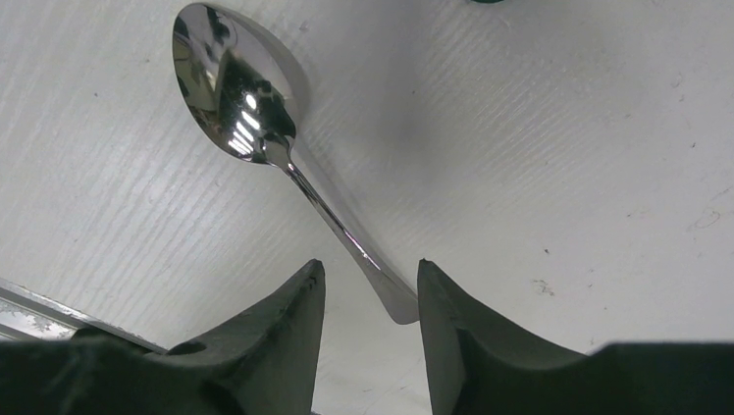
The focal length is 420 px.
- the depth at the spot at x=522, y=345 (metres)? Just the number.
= 0.074
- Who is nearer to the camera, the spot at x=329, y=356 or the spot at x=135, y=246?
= spot at x=135, y=246
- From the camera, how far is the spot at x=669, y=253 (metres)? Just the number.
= 0.199
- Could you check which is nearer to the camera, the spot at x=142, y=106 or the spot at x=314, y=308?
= spot at x=314, y=308
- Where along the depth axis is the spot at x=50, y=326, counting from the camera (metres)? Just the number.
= 0.231
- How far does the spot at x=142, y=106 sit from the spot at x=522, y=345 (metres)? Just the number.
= 0.150
